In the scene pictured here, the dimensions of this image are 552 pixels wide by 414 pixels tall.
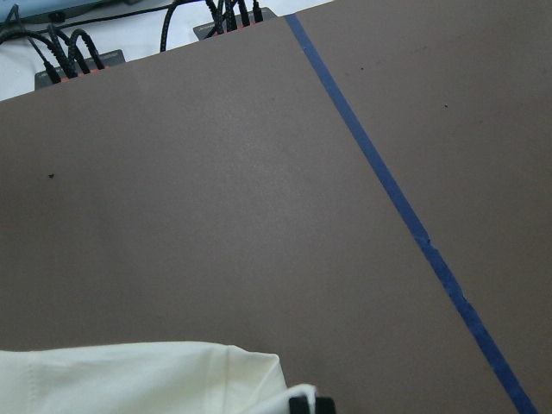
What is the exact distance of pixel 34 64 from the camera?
0.414m

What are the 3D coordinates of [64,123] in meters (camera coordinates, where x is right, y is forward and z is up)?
(-0.154, 0.289, 0.060)

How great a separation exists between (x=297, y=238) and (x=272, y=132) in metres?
0.085

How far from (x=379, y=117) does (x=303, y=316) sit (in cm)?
16.1

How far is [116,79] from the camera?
0.308 m

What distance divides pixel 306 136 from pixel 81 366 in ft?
0.676

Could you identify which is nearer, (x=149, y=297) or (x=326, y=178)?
(x=149, y=297)

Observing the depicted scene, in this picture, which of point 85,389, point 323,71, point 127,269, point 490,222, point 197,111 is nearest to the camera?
point 85,389

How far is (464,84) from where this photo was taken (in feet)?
1.055

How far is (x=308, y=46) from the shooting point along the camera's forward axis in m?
0.331

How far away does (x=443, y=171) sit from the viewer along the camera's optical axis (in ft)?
0.942

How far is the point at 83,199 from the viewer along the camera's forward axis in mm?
266

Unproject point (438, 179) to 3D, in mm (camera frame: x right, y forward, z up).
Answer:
(115, 284, 18)

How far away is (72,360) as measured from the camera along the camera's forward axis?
0.736ft

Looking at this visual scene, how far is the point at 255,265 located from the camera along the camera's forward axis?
25.2cm

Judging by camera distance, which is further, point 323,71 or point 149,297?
point 323,71

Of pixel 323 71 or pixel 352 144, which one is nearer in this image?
pixel 352 144

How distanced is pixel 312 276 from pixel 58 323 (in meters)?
0.153

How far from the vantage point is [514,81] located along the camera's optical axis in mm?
326

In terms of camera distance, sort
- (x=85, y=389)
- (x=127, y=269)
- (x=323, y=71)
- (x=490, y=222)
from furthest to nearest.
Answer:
1. (x=323, y=71)
2. (x=490, y=222)
3. (x=127, y=269)
4. (x=85, y=389)

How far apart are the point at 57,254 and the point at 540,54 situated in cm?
40.7

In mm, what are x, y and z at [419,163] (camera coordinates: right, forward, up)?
(103, 289, 31)

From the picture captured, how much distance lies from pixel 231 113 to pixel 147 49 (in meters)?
0.170
